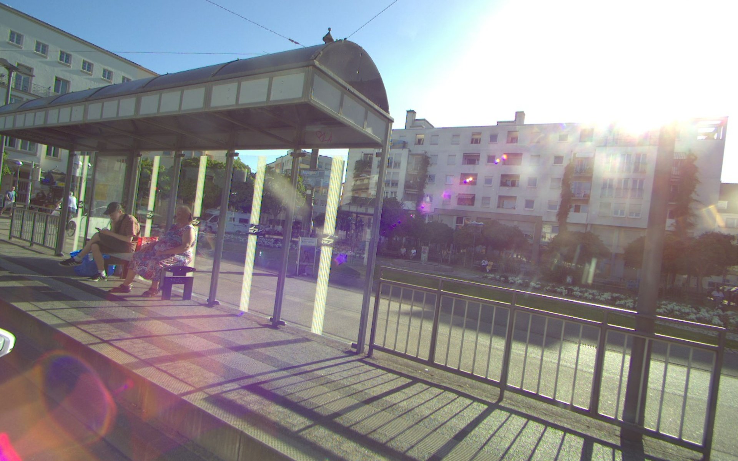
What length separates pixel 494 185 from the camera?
5146 cm

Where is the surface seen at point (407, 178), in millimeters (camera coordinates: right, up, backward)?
(5712, 9304, -58383)

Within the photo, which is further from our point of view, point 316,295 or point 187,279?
point 316,295

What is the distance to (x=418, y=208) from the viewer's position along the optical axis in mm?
56542

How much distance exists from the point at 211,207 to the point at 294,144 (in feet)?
150

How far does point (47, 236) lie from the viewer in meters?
8.53

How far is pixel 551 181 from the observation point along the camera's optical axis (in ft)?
157

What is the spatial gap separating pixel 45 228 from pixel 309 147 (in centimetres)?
778

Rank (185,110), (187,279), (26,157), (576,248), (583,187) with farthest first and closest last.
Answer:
(583,187) → (26,157) → (576,248) → (187,279) → (185,110)

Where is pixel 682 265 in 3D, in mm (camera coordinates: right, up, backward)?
(24775, -1887, -30124)

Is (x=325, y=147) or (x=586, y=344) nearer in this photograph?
(x=325, y=147)

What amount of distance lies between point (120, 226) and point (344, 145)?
163 inches

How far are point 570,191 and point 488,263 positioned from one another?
22233mm

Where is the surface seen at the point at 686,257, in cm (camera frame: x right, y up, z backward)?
(2093, -106, -2514)

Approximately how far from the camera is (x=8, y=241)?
9.51 metres

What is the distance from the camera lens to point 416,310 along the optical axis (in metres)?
9.12

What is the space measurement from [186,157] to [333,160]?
315 centimetres

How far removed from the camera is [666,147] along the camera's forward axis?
2.93m

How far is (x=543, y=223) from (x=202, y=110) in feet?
166

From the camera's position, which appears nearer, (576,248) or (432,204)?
(576,248)

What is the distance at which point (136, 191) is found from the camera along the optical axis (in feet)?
22.8

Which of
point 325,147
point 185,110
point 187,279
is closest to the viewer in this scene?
point 185,110

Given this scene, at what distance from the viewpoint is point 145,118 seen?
14.1 ft
